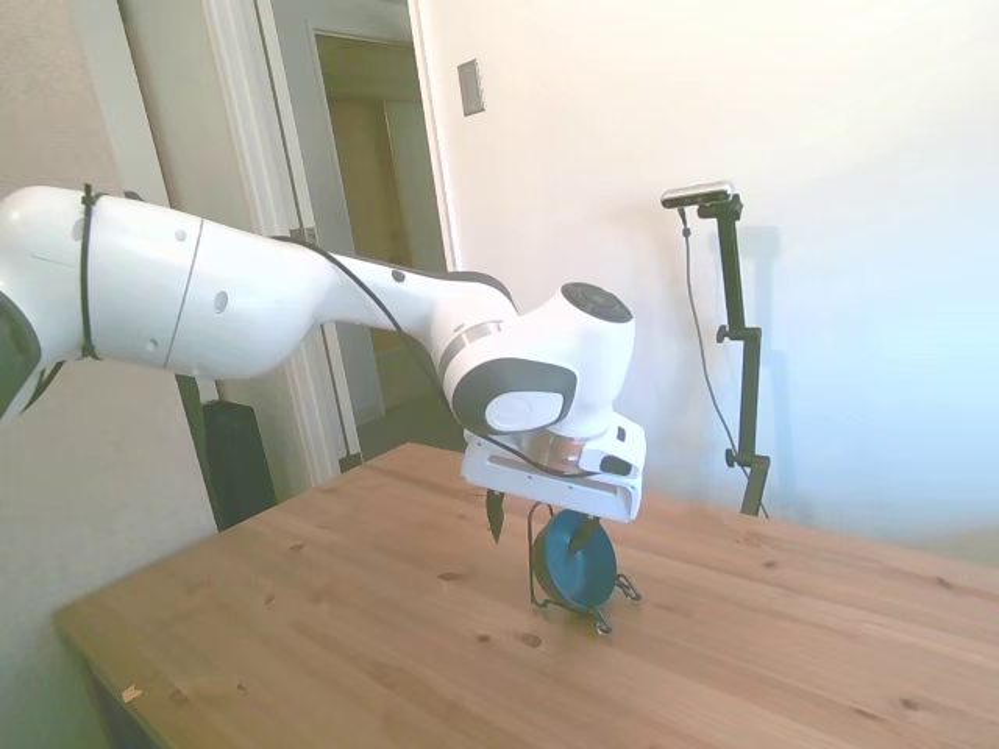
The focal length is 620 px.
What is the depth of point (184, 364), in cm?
41.2
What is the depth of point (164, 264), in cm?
38.2
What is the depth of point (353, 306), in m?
0.553
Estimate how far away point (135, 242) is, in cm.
37.7
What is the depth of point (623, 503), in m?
0.655
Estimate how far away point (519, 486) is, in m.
0.674
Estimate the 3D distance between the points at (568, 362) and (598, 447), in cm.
11.1
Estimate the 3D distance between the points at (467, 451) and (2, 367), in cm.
41.7
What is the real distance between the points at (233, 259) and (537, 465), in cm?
37.2
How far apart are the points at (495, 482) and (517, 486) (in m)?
0.024
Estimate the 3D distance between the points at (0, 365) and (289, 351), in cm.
17.0
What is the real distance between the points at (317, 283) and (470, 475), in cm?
29.6
